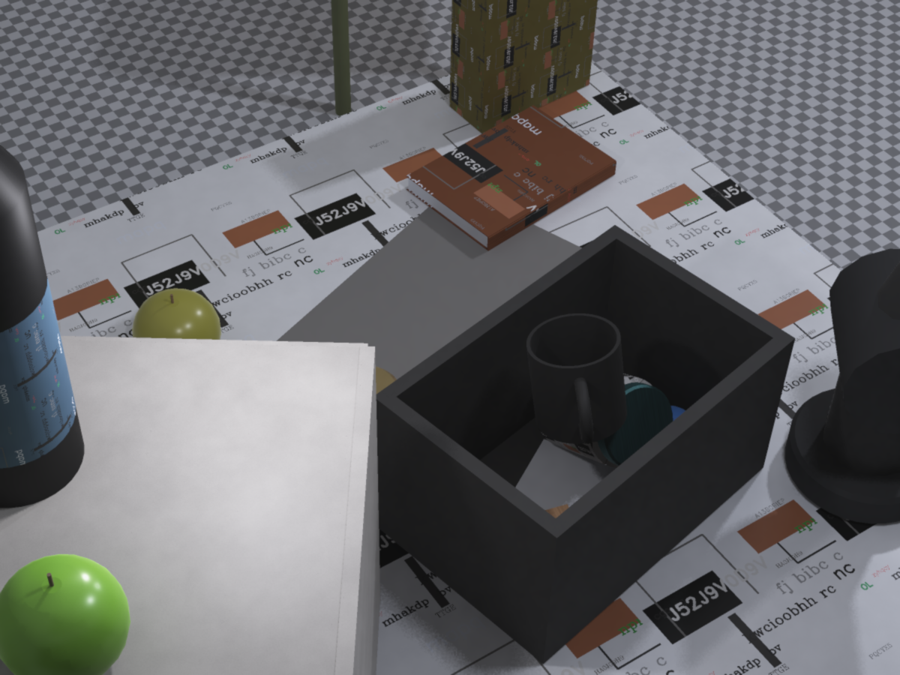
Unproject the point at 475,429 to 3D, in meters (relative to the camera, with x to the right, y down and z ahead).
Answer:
(0.022, 0.082, 1.429)

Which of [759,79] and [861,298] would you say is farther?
[759,79]

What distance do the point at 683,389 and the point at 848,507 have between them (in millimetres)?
181

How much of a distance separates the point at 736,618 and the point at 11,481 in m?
0.639

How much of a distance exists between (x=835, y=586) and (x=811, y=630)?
0.173ft

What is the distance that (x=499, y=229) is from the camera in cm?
166.7

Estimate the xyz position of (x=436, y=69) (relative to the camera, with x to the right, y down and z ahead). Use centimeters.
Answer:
(-2.4, -49.2, 294.2)

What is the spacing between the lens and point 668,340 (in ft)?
4.776

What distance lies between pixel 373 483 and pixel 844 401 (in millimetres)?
418

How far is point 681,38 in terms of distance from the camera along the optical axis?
119.08 inches

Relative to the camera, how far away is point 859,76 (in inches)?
116.23

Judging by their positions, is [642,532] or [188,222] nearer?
[642,532]

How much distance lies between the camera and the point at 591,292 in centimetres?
145.4

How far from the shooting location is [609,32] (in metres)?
3.034

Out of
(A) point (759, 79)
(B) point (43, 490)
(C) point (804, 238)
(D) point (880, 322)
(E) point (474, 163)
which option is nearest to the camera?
(B) point (43, 490)

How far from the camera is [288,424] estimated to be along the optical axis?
109.3cm

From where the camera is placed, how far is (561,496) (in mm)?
1434

